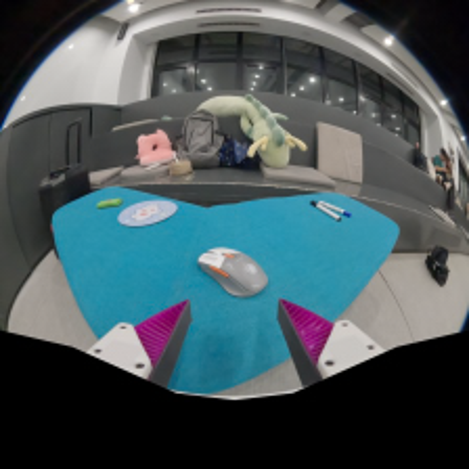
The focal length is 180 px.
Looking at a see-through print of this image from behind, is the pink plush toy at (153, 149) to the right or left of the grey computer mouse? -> right
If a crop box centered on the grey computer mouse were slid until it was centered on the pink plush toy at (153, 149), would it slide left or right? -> left
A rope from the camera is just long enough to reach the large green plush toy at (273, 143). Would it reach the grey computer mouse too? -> yes
